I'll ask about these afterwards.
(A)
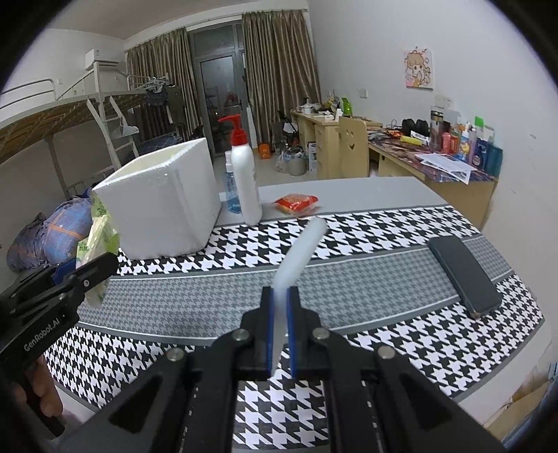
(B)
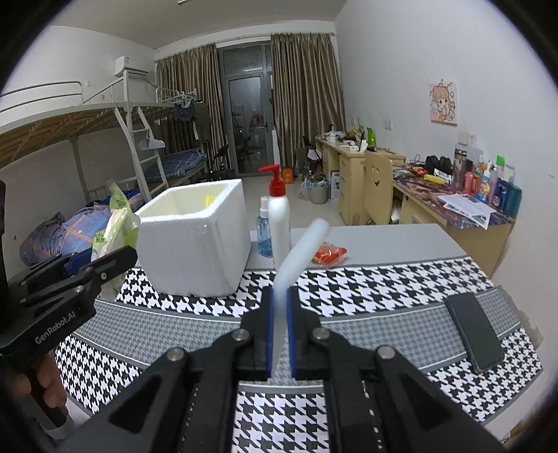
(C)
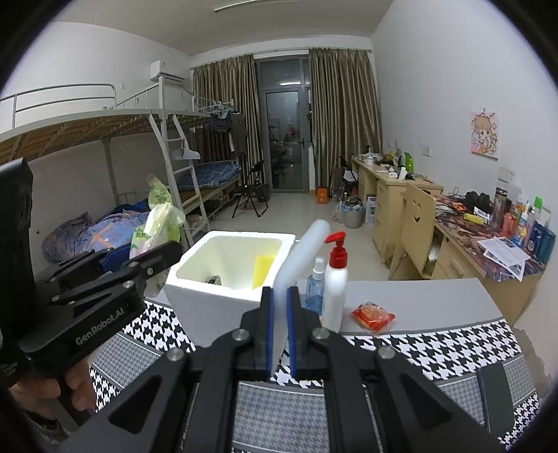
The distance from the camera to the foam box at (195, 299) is 270 mm.
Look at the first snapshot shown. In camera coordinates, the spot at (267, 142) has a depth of 3474 mm.
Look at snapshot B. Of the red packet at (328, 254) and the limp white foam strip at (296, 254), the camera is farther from the red packet.
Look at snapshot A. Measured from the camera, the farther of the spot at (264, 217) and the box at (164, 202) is the spot at (264, 217).
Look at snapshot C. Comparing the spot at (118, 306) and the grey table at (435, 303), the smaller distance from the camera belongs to the spot at (118, 306).
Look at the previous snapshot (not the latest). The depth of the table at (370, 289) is 347 mm.
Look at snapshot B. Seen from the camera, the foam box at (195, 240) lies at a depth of 289 mm.
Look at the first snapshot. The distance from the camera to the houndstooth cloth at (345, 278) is 272 mm.
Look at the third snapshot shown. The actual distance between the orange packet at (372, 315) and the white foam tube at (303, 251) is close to 314 mm.
